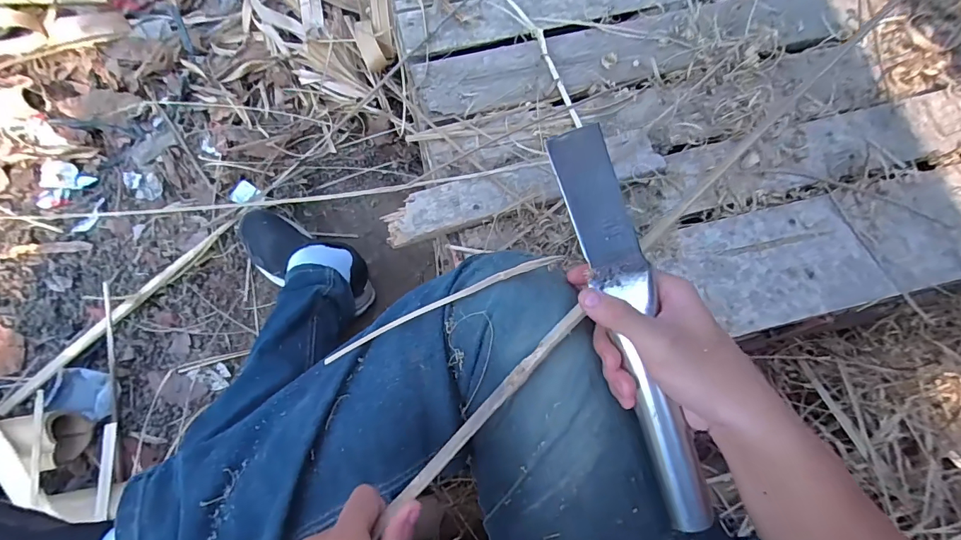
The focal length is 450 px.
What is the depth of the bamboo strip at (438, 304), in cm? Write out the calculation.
Opposite edges: (324, 358), (553, 256)
Real size ≈ 18.3 cm
Apparent size = sqrt((553 - 324)^2 + (358 - 256)^2) = 251 px
Distance = focal length * real size / apparent size = 450 * 18.3 / 251 = 32.8 cm
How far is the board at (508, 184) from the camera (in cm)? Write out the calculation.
Opposite edges: (387, 225), (652, 148)
Real size ≈ 29.3 cm
Apparent size = sqrt((652 - 387)^2 + (225 - 148)^2) = 276 px
Distance = focal length * real size / apparent size = 450 * 29.3 / 276 = 47.8 cm
